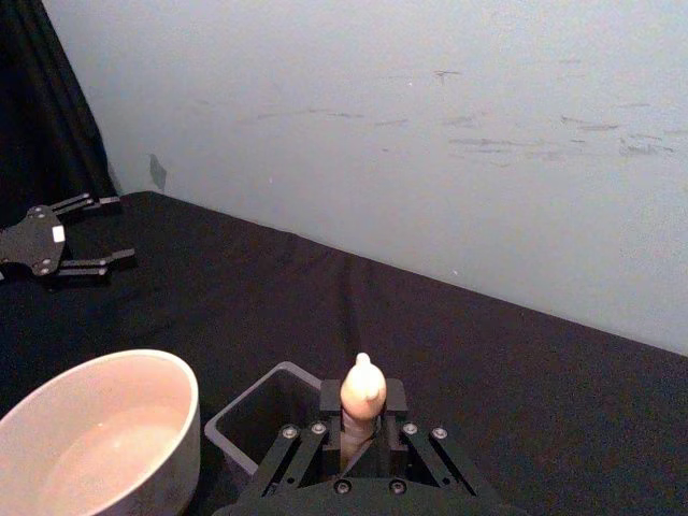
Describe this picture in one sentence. A black robot gripper holds a pale, rounded object over a table covered in black cloth, with a pinkish-white bowl and a dark container nearby, another robot gripper at the left, and a scuffed grey wall behind.
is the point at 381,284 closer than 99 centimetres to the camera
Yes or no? yes
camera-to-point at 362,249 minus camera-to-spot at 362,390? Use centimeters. The extra depth of the point at 362,249 over the spot at 362,390 is 40.7 centimetres.
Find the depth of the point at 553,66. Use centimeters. The point at 553,66 appears at a camera distance of 32.0 centimetres.
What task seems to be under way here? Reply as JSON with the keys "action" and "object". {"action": "holding an object in the gripper, perhaps to move it into or out of a container", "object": "a pale, rounded item with a small tip"}
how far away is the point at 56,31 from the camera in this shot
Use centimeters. As far as I can tell, the point at 56,31 is 81.7 centimetres from the camera.
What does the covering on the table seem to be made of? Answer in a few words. Black fabric
